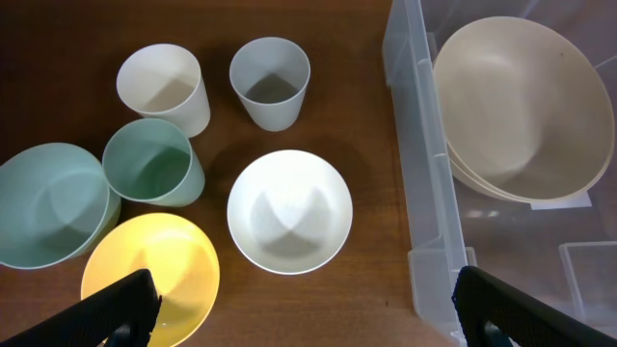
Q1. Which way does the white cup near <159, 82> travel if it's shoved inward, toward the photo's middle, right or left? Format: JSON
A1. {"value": "right"}

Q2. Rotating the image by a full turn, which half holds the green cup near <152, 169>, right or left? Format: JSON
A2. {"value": "left"}

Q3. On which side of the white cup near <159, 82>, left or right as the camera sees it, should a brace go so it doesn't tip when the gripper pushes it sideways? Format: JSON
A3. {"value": "left"}

